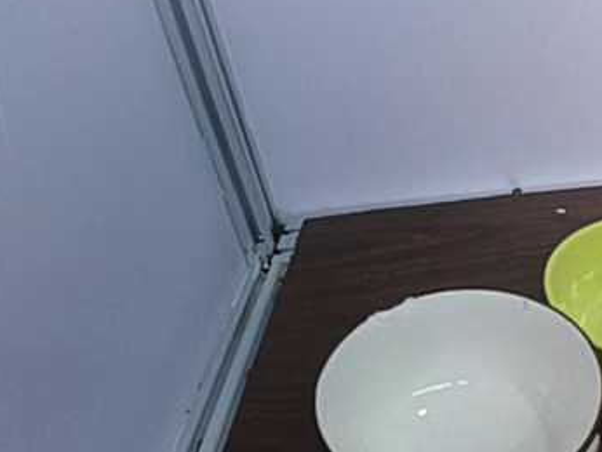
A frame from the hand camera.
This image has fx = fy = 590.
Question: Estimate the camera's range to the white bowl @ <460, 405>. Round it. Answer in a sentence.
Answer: The white bowl @ <460, 405> sits about 24cm away.

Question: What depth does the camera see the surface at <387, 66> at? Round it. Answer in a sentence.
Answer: It's 44cm away.

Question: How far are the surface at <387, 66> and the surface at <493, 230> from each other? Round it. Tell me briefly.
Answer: About 15cm.

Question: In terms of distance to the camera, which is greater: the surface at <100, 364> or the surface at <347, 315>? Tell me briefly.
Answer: Looks like the surface at <347, 315>.

